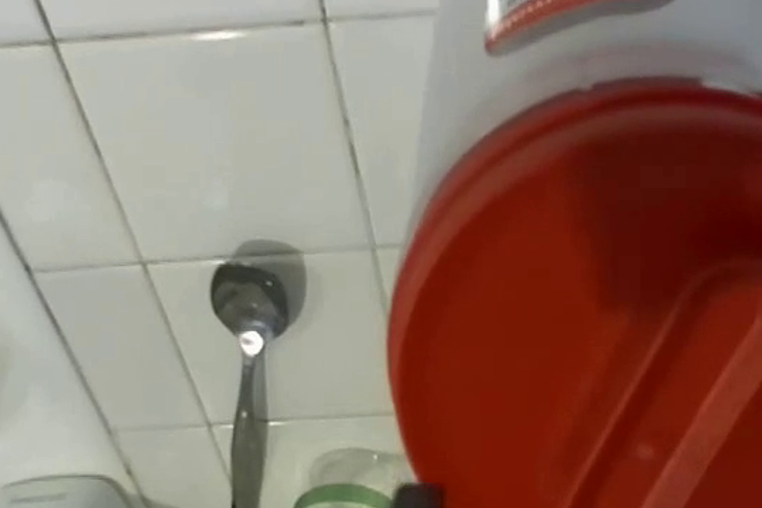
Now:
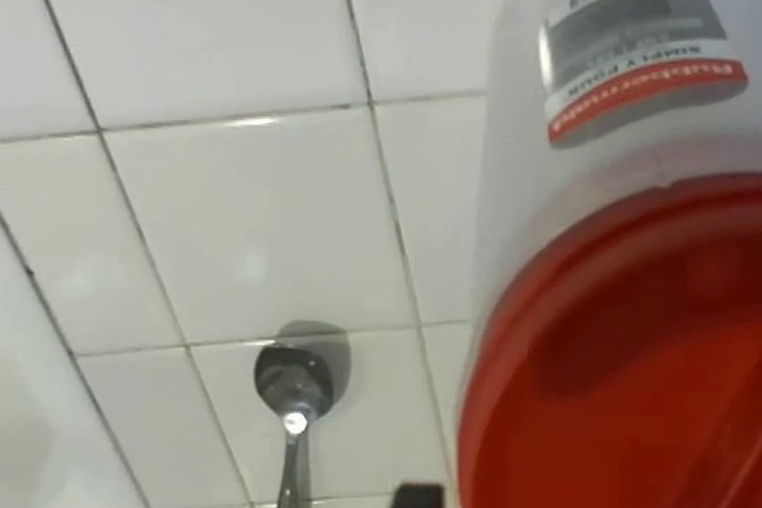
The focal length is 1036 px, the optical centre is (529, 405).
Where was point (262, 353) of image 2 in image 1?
[218, 271]
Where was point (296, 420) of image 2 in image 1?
[252, 340]
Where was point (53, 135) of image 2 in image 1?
[7, 44]
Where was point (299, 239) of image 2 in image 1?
[254, 158]
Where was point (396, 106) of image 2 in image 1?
[350, 24]
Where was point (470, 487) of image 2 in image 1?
[396, 376]
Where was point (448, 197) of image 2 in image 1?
[402, 118]
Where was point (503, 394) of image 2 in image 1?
[426, 281]
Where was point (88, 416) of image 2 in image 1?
[45, 332]
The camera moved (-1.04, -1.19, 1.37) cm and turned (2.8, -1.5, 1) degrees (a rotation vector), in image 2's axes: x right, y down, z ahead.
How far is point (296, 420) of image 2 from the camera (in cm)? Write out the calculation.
Same point in image 1: (252, 340)
Lens distortion: small
With the camera's turn undone = (252, 340) rotated by (-2.8, 1.5, -1) degrees = (281, 396)
Disparity in y = 396 - 420 = -24 px
Pixels from centre = 396 - 405 = -9 px
Depth = (focal length * move down - pixels from centre * move ahead) / disparity = (1036 * (-1.19) - (-9) * 1.37) / (-24) = (-1232.84 - (-12.33)) / (-24) = -1220.51 / (-24) = 50.9 cm
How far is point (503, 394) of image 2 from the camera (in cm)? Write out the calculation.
Same point in image 1: (426, 281)
Lens distortion: small
With the camera's turn undone = (426, 281) rotated by (-2.8, 1.5, -1) degrees = (452, 334)
Disparity in y = 334 - 394 = -60 px
Pixels from centre = 334 - 405 = -71 px
Depth = (focal length * move down - pixels from centre * move ahead) / disparity = (1036 * (-1.19) - (-71) * 1.37) / (-60) = (-1232.84 - (-97.27)) / (-60) = -1135.57 / (-60) = 18.9 cm
